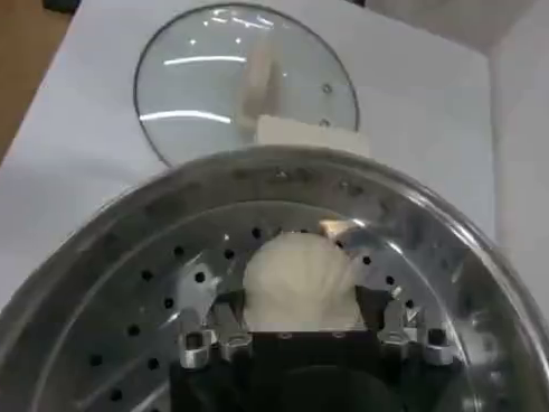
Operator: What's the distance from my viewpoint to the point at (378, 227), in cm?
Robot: Somewhere near 26.1 cm.
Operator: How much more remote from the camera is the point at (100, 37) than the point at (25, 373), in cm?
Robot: Around 28.4 cm, I think.
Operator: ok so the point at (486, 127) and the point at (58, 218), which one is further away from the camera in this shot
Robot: The more distant is the point at (486, 127).
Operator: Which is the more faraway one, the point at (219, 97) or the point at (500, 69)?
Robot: The point at (500, 69) is the more distant one.
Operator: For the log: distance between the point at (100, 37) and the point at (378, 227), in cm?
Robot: I get 41.3 cm.
